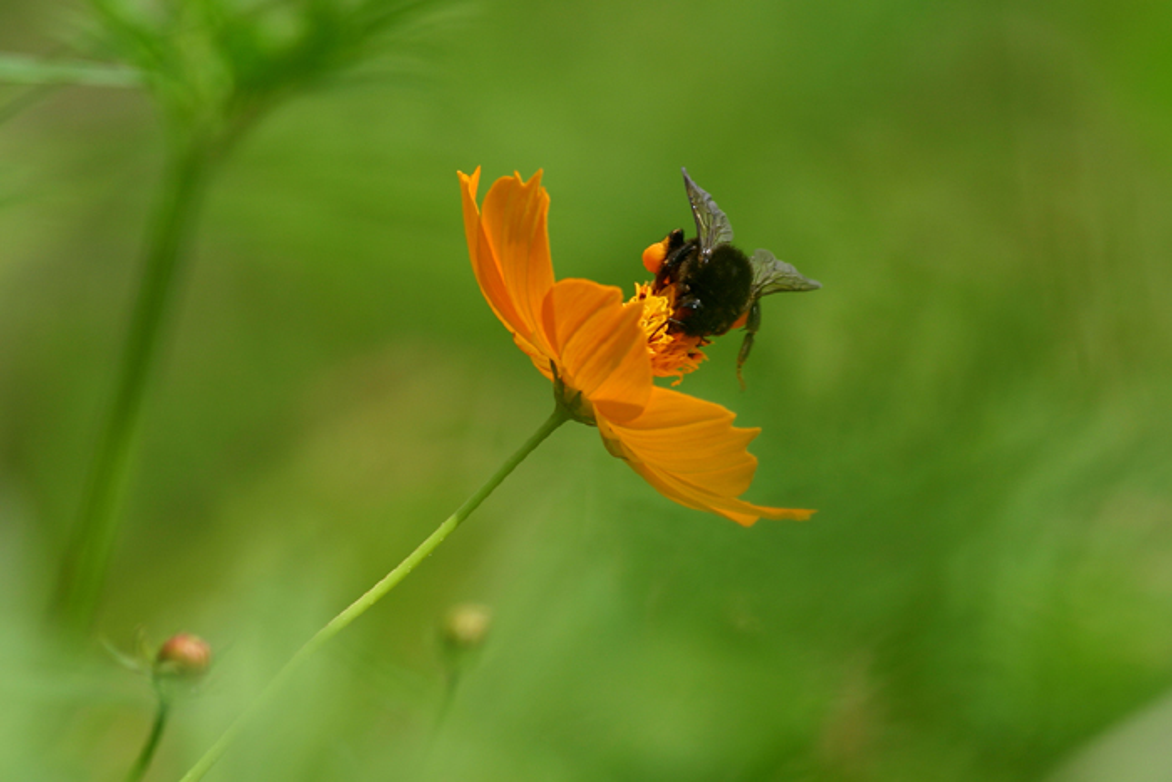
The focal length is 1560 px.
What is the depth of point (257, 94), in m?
0.23
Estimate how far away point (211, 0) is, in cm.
21.8
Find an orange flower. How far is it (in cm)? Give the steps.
Position in the image: (606, 359)
Opposite edges: (459, 174), (750, 523)
Span in pixels = √((750 − 459)² + (523 − 174)²) = 454 px
Physical span ≈ 4.9 cm
Depth = focal length × physical span / span in pixels = 1560 × 4.9 / 454 = 16.8 cm
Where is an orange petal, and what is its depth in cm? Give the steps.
Position in the image: (692, 456)
Opposite edges: (600, 416), (804, 519)
Span in pixels = √((804 − 600)² + (519 − 416)²) = 229 px
Physical span ≈ 2.5 cm
Depth = focal length × physical span / span in pixels = 1560 × 2.5 / 229 = 17.0 cm
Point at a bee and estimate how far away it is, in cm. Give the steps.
Position in the image: (717, 277)
Opposite edges: (675, 230), (759, 329)
Span in pixels = √((759 − 675)² + (329 − 230)²) = 130 px
Physical span ≈ 1.6 cm
Depth = focal length × physical span / span in pixels = 1560 × 1.6 / 130 = 19.2 cm
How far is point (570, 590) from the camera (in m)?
0.29
